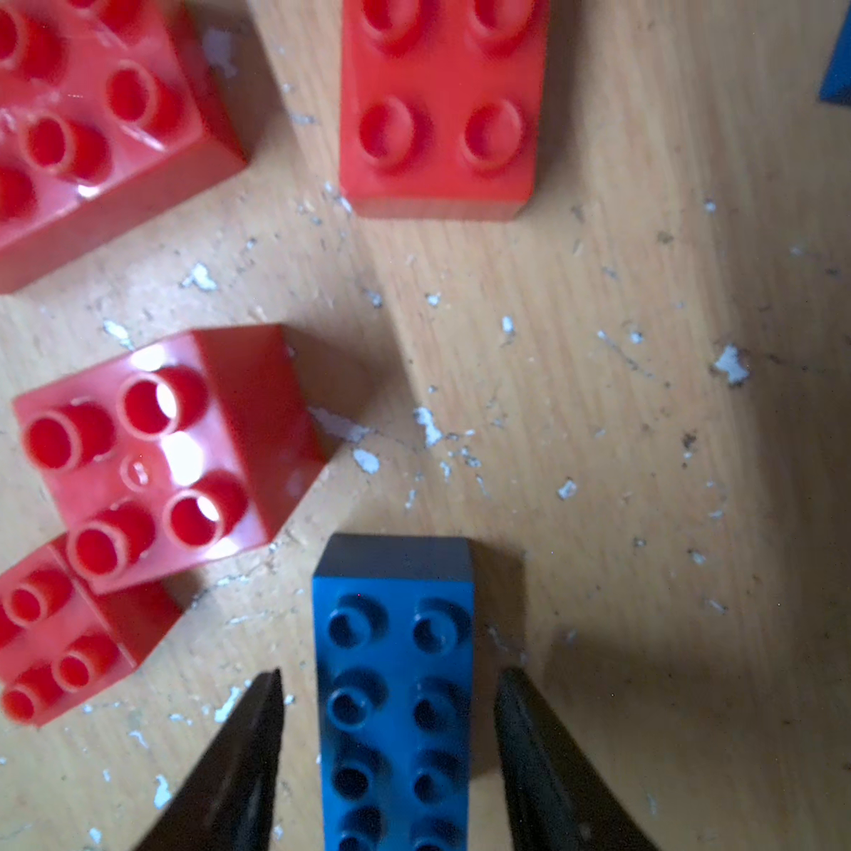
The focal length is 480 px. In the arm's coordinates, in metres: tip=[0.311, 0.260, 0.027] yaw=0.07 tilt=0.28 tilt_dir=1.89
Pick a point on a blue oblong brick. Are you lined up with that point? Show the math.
Blue oblong brick: at (395, 741)
Going straight down, the gripper lands at: (379, 697)
Offset right in the image: about 0.002 m
Offset up in the image: about -0.009 m
Image right, in the arm's axes = (cos(yaw), sin(yaw)) = (cos(0.07), sin(0.07)) = (0.998, 0.070)
Image up, in the arm's axes = (-sin(yaw), cos(yaw)) = (-0.070, 0.998)
Move = offset right * image right + offset up * image up = 0.002 * (0.998, 0.070) + (-0.009) * (-0.070, 0.998) = (0.003, -0.009) m
Goal = tip + move = (0.311, 0.260) + (0.003, -0.009) = (0.314, 0.251) m
Length of the move = sqrt(0.003^2 + (-0.009)^2) = 0.009 m
Lined up (within 0.02 m)? 0.009 < 0.02, so yes
